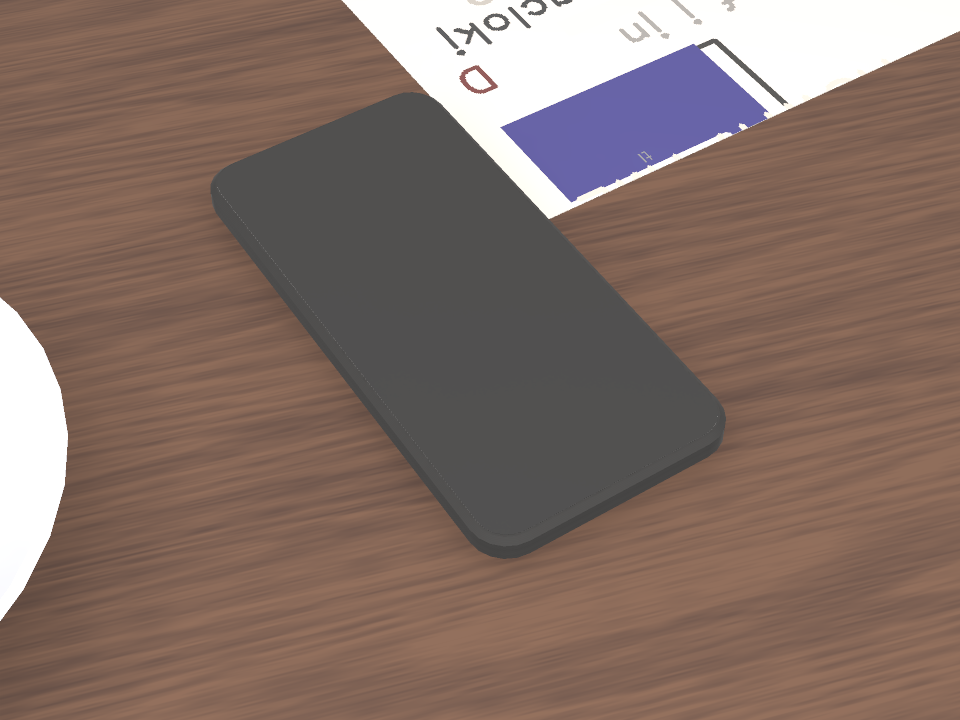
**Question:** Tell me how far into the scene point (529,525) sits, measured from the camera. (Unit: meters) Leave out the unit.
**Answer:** 0.407

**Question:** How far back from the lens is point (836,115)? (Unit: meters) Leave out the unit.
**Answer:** 0.508

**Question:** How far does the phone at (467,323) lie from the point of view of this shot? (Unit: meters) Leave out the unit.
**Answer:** 0.447

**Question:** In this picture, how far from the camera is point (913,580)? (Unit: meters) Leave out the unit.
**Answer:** 0.407

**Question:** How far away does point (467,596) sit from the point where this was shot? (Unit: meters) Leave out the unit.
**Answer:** 0.405

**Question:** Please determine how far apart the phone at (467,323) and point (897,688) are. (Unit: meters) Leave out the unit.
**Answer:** 0.135

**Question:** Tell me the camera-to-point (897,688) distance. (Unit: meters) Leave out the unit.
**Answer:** 0.389

